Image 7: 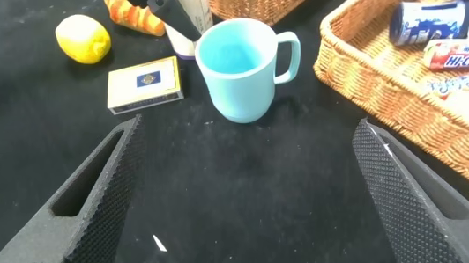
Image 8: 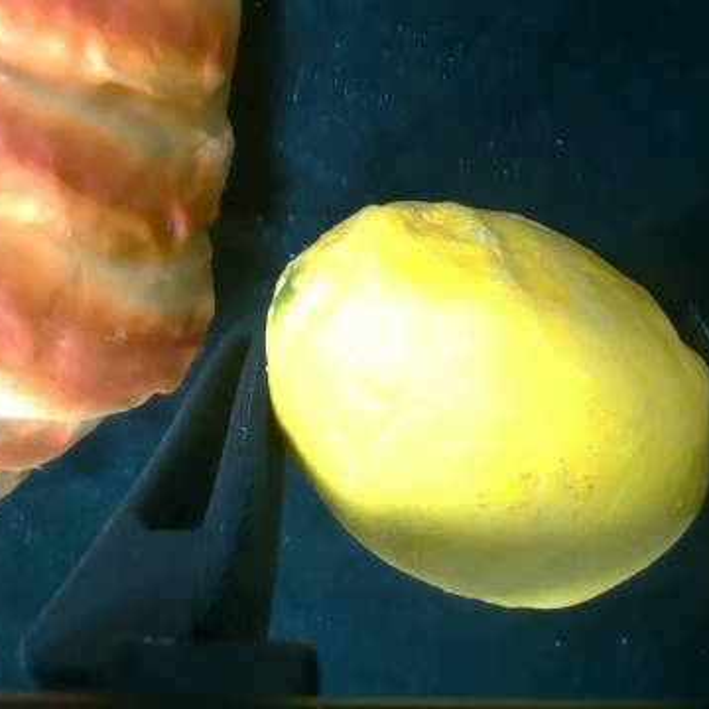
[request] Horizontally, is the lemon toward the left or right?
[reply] Right
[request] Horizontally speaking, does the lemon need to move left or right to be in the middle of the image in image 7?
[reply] Right
